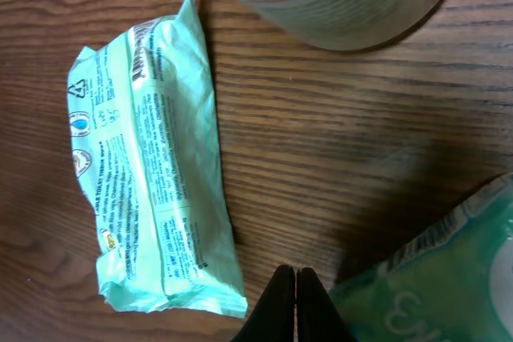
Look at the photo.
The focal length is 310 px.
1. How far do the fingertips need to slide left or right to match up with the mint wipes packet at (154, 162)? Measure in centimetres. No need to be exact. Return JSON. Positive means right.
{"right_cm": -5}
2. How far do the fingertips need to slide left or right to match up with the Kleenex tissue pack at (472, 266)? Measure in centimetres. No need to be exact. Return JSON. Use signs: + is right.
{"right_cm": 5}
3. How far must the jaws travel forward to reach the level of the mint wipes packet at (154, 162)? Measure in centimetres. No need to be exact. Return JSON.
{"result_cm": 3}
